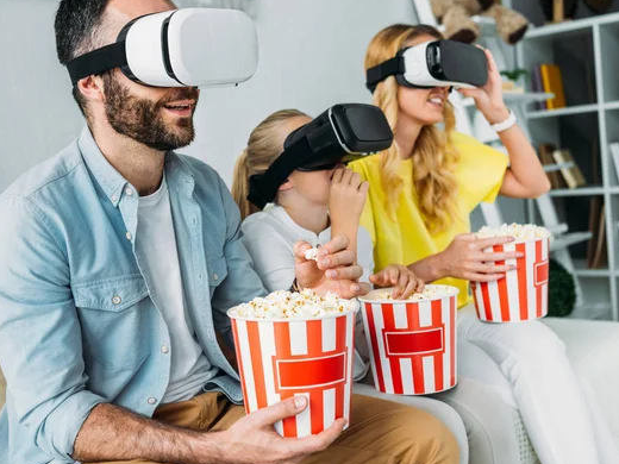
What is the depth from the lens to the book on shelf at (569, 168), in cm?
372.1
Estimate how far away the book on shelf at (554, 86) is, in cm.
374.8
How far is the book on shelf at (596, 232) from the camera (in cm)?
367.4
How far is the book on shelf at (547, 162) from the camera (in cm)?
371.5
